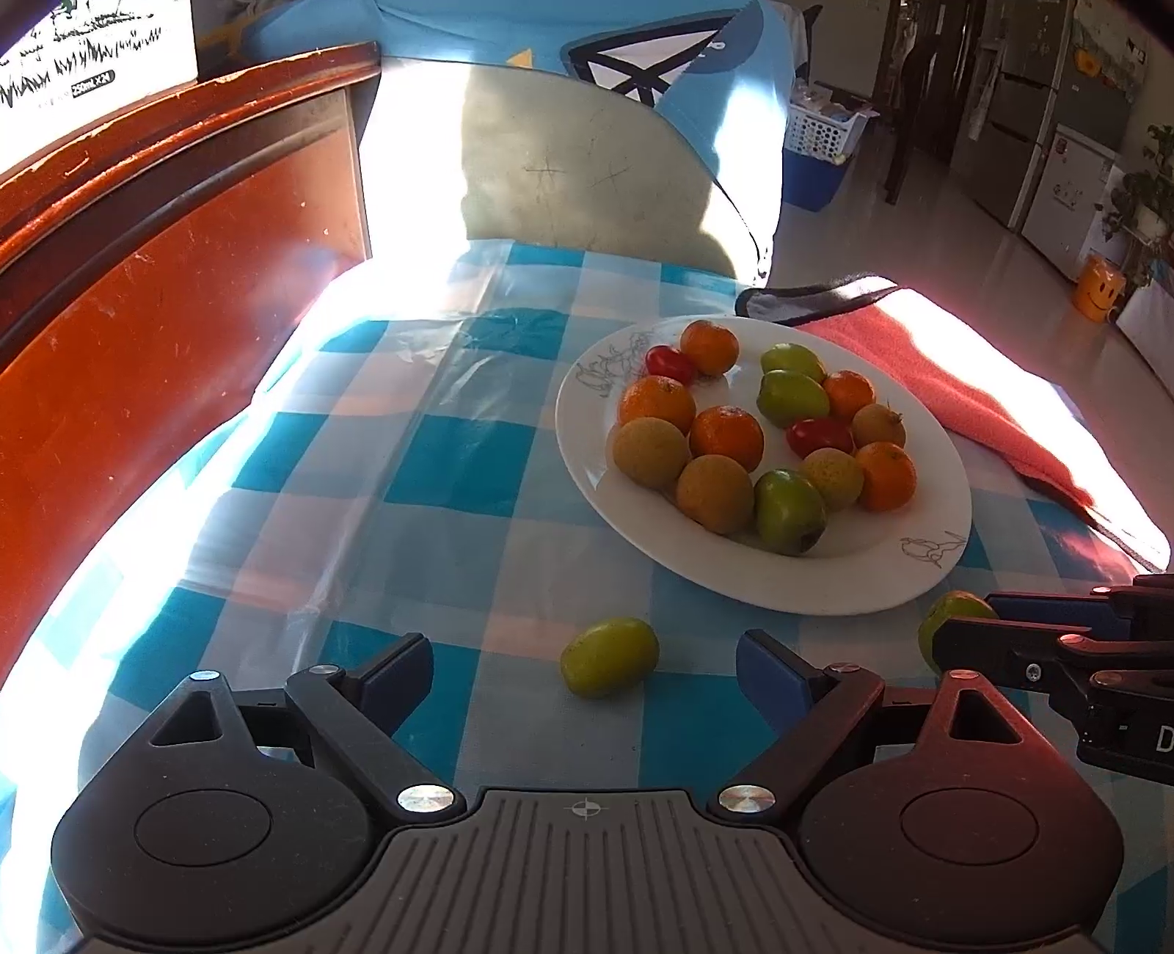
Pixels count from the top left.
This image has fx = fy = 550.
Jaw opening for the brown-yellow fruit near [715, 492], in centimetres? For the brown-yellow fruit near [715, 492], the width is 3 cm.
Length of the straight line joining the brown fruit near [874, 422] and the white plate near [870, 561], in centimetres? The brown fruit near [874, 422] and the white plate near [870, 561] sit about 7 cm from each other.
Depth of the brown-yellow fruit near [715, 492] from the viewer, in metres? The distance between the lens and the brown-yellow fruit near [715, 492] is 0.20 m.
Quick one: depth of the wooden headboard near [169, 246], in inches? The wooden headboard near [169, 246] lies at roughly 7 in from the camera.
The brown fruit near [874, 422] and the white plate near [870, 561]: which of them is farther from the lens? In this photo, of the brown fruit near [874, 422] and the white plate near [870, 561], the more distant one is the brown fruit.
